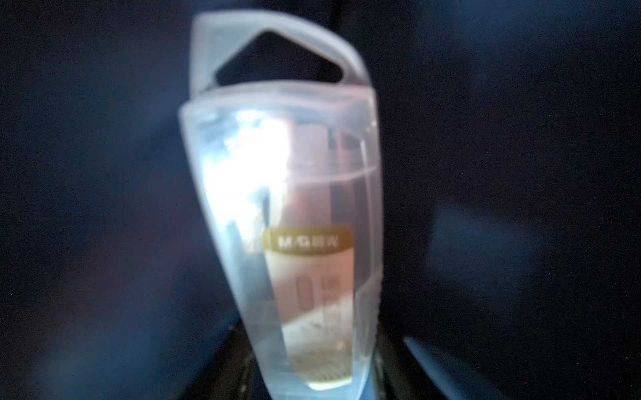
What distance is the spot at x=397, y=344 from the camera at (centimeters)? Reply in plain English.
7.3 centimetres, roughly.

Give me the depth of the spot at x=201, y=361. In centimeters, please. Reply in plain English.
Around 10.9 centimetres.

Tell me how far it is between the spot at x=201, y=361 and the spot at x=397, y=344. In centimeters, please. Reply in plain English.
About 9.5 centimetres.

So how far away from us is the spot at x=367, y=368 in this picture (centimeters)? Reply in plain English.
It's about 9.2 centimetres away.

